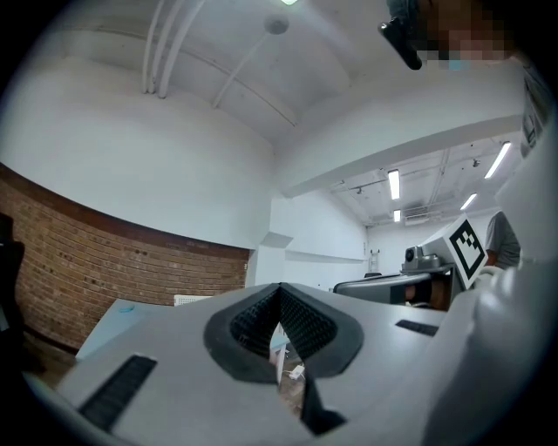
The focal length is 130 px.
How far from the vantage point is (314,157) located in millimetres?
1315

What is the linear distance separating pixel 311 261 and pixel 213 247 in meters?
1.889

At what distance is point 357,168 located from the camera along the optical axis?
1.024m

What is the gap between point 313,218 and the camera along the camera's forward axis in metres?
2.504

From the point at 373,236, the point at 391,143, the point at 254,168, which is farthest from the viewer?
the point at 373,236

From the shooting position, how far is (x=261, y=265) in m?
1.420

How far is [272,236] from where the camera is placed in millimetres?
1449

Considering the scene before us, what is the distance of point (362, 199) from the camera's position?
3.489 metres

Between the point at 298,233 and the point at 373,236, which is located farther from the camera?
the point at 373,236

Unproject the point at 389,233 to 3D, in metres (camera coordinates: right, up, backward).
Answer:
(5.093, -0.606, -5.000)

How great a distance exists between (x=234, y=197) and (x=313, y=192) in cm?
182.5

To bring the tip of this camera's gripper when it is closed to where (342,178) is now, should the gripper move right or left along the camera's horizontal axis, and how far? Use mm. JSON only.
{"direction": "right", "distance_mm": 623}

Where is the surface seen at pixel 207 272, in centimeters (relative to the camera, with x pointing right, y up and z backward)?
(-71.0, -52.8, -118.2)

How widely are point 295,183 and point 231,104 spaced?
138.6 centimetres

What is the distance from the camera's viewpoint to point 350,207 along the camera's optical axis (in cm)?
410.5

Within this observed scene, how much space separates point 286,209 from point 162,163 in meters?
1.407

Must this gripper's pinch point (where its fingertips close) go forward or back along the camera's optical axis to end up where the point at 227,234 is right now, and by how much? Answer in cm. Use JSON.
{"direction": "forward", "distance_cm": 116.4}

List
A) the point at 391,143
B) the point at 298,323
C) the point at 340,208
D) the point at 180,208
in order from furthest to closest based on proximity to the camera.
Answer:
the point at 340,208, the point at 180,208, the point at 391,143, the point at 298,323

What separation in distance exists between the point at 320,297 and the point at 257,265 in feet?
4.640

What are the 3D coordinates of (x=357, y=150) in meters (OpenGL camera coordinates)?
(0.665, 0.593, -0.944)

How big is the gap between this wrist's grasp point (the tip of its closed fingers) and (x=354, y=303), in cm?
6.0

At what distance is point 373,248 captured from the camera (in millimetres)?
5342

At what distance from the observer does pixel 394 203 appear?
342.5cm

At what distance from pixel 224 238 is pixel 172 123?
1343 mm

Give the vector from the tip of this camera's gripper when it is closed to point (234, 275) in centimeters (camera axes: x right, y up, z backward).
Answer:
(-49.9, -57.8, -127.0)

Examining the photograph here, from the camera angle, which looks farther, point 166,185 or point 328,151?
point 328,151

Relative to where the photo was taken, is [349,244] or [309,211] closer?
[309,211]
